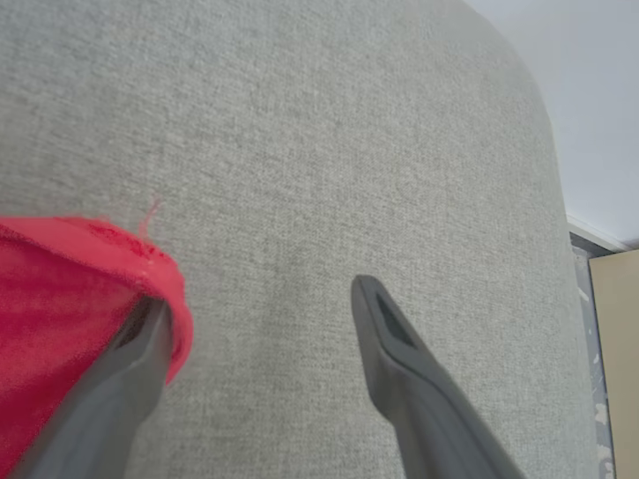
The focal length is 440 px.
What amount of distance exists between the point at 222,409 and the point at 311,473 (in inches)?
1.33

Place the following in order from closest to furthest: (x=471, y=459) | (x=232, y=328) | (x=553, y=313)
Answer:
(x=471, y=459), (x=232, y=328), (x=553, y=313)

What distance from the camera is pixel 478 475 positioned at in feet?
0.201

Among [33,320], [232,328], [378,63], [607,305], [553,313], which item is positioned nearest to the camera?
[33,320]

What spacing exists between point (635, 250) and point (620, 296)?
0.350 ft

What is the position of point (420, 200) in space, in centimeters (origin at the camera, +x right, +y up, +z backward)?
(4.1, 1.6, -18.2)

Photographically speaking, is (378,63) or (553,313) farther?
(553,313)

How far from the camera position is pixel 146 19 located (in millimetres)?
127

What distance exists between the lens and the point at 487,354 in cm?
18.4

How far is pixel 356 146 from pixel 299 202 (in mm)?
40

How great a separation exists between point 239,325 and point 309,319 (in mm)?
24

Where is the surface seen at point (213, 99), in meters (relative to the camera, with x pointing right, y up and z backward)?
(-0.032, 0.042, -0.133)

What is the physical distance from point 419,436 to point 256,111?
4.29 inches

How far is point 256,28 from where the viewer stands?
0.503ft

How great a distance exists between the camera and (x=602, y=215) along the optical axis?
834 millimetres

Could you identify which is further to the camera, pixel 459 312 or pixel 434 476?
pixel 459 312

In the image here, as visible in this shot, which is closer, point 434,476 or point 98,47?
point 434,476

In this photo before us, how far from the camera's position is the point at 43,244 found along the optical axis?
0.090 m

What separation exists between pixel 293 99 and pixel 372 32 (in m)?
0.068

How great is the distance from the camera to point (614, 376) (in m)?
1.011

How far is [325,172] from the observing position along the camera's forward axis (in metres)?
0.153

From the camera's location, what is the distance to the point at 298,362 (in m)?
0.124

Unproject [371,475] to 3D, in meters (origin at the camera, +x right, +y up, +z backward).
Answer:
(0.016, -0.074, -0.130)
